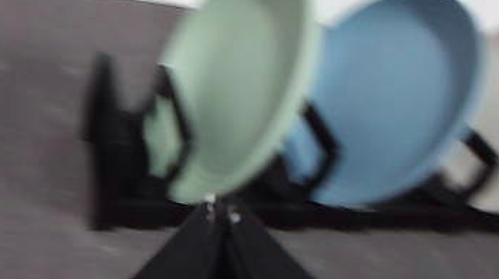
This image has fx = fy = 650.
- fingertips to the light blue plate at (400, 77), forward component along the approach axis only?
(a) 83 centimeters (b) 121 centimeters (c) 56 centimeters (d) 38 centimeters
- d
- Where does the light blue plate at (400, 77) sit, left or right, with respect to the gripper?
(a) right (b) left
- a
- How far off is the green plate at (241, 53) from the hand's fingertips?
(a) 24 centimeters (b) 38 centimeters
- b
